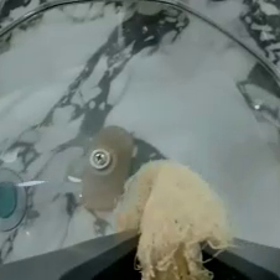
Work out how far the drain at (2, 201) is from the camera's viewpoint. Give it in inches. Roughly is fine. Answer in a sentence. Answer: The range from the camera to the drain at (2, 201) is 6 inches.
Does the spot at (46, 239) appear deeper in the image than the spot at (223, 109)? Answer yes or no. Answer: no
In the actual world, the spot at (195, 38) is how far from the drain at (2, 201) (inches)? Roughly is fine. Answer in a sentence. Answer: The segment joining the spot at (195, 38) and the drain at (2, 201) has a length of 11 inches.
Which is the far one, the spot at (195, 38) or the spot at (255, 26)? Answer in a sentence. Answer: Of the spot at (195, 38) and the spot at (255, 26), the more remote from the camera is the spot at (195, 38).
how far away is the spot at (14, 76) from the spot at (223, 109)
Give it in inches. Roughly is fine. Answer in a sentence. Answer: A straight line from the spot at (223, 109) to the spot at (14, 76) would be 10 inches long.
At what distance from the camera does the spot at (96, 61) appear (inches)? Roughly is fine. Answer in a sentence. Answer: The distance from the camera to the spot at (96, 61) is 8 inches.
Along the viewing direction, how far away is the spot at (14, 76) (inches)? Roughly is fine. Answer in a sentence. Answer: The spot at (14, 76) has a depth from the camera of 8 inches.
